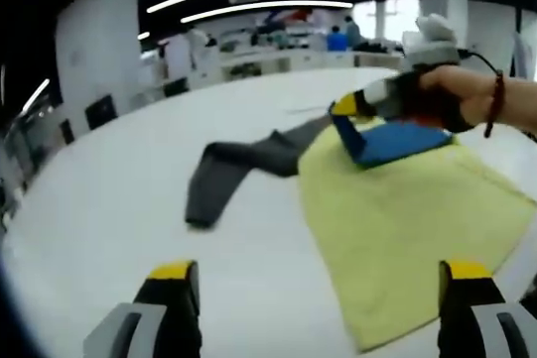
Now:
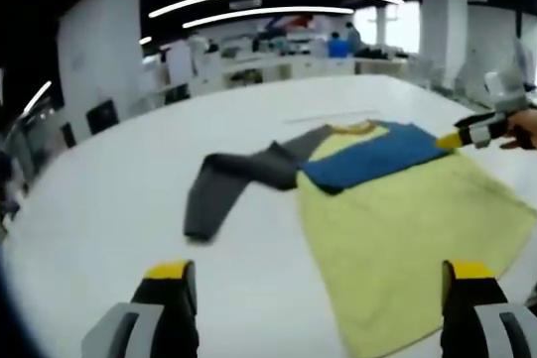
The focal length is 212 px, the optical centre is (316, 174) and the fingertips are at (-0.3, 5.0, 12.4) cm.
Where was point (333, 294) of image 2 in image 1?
[335, 279]
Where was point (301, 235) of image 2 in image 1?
[303, 221]
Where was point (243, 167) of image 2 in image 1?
[244, 155]
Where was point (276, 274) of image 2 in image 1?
[278, 259]
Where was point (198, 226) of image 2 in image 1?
[199, 213]
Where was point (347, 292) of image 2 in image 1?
[350, 277]
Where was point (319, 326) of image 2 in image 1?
[322, 313]
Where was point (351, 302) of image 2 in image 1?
[353, 289]
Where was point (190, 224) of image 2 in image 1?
[191, 212]
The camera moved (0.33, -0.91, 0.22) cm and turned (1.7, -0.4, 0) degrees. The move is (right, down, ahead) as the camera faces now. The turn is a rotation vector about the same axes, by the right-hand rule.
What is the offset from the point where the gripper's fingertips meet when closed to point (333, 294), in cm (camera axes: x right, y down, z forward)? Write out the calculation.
Match in image 1: (335, 279)
Lens distortion: too large to triangulate
Depth by eye ≈ 17.6 cm
Right of the camera ≈ 1.5 cm
Down from the camera ≈ 11.2 cm
From the fingertips = (right, down, depth) − fingertips = (1.5, 11.2, 17.6) − (-0.3, 5.0, 12.4) = (1.8, 6.2, 5.2) cm
Between the fingers? no
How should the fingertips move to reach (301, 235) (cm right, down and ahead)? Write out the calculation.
Match in image 1: (303, 221)
Lens distortion: small
Without the rotation = (303, 221) rotated by (-1.7, 0.4, 0) degrees = (304, 228)
Shift in y = 228 − 235 = -7 px, too small to triangulate
Depth by eye ≈ 23.6 cm
Right of the camera ≈ -1.8 cm
Down from the camera ≈ 7.0 cm
From the fingertips = (right, down, depth) − fingertips = (-1.8, 7.0, 23.6) − (-0.3, 5.0, 12.4) = (-1.5, 2.0, 11.2) cm
Between the fingers? no
